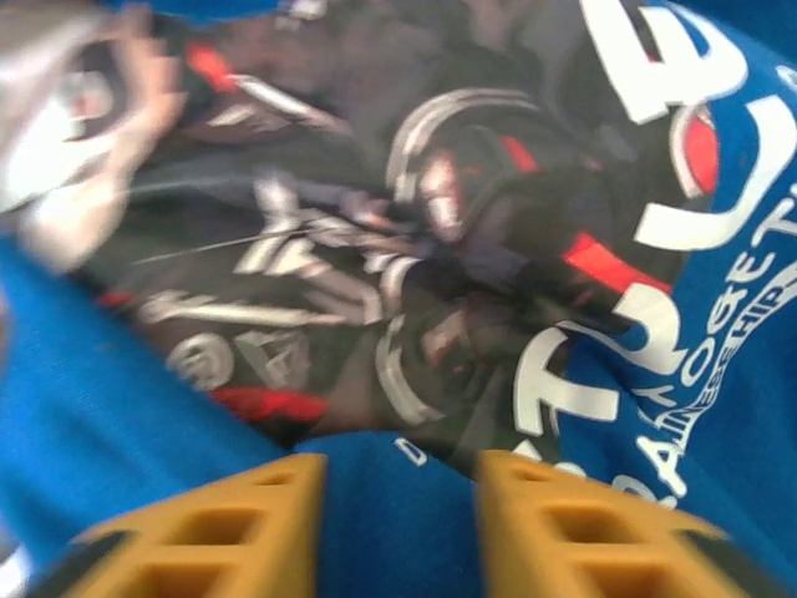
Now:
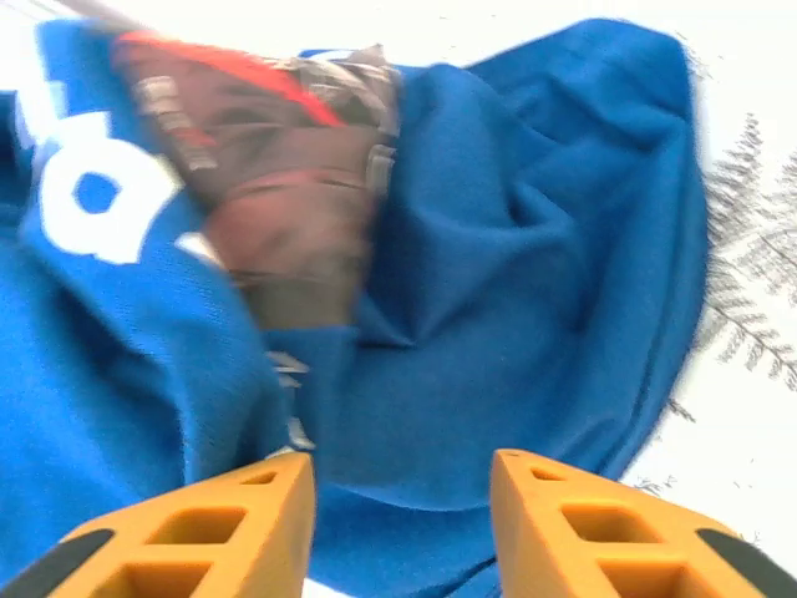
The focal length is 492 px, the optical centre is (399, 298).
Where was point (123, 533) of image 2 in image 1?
on the gripper
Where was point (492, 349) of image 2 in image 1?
out of view
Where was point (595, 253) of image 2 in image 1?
out of view
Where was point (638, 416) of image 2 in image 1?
out of view
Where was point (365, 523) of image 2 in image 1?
out of view
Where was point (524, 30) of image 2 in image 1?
out of view
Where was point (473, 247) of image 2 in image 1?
out of view
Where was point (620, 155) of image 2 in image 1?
out of view
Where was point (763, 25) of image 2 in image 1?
out of view
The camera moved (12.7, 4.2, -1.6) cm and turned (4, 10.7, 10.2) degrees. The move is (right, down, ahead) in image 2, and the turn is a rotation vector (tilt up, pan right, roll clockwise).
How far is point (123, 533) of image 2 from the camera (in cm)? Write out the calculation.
In image 1: it moves with the camera, so can't triangulate
Estimated depth ≈ 6.4 cm
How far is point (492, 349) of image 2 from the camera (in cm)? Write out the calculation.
In image 1: out of view, so can't triangulate
Estimated depth ≈ 15.0 cm
